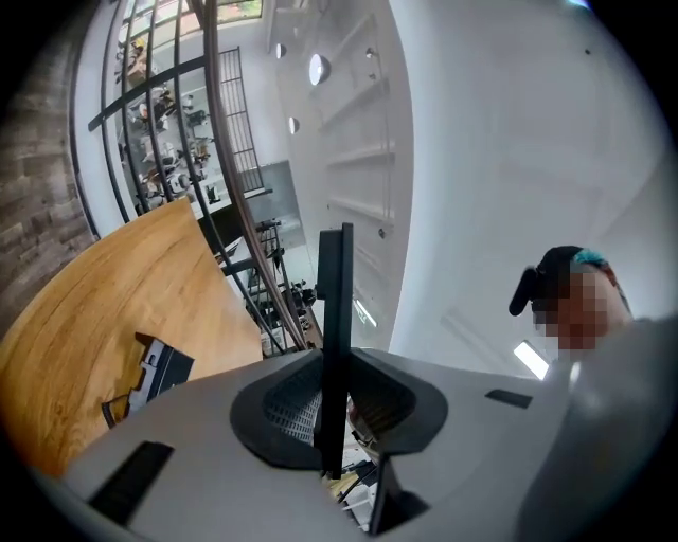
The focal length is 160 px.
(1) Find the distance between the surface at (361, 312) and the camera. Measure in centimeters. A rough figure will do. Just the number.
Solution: 479
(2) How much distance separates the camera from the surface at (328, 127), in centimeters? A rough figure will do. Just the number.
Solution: 406
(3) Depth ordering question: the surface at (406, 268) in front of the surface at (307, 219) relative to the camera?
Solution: Yes.
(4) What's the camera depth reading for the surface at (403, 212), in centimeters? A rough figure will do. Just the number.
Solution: 120
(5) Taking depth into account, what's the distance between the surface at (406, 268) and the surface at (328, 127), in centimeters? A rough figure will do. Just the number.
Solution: 533
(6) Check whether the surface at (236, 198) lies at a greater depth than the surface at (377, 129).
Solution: No.
